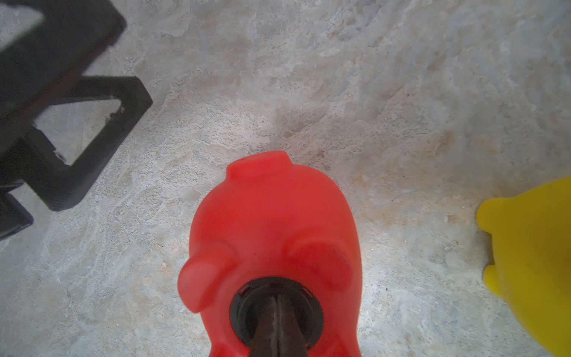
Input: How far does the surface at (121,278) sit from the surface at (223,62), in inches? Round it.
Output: ~9 inches.
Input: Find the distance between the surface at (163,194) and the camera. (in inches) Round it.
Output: ~8 inches.
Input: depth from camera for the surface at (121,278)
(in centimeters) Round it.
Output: ~22 centimeters.
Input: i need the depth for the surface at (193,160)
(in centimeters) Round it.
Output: ~21 centimeters.
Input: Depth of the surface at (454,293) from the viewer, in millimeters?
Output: ~171 millimeters.
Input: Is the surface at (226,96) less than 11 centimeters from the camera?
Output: No.
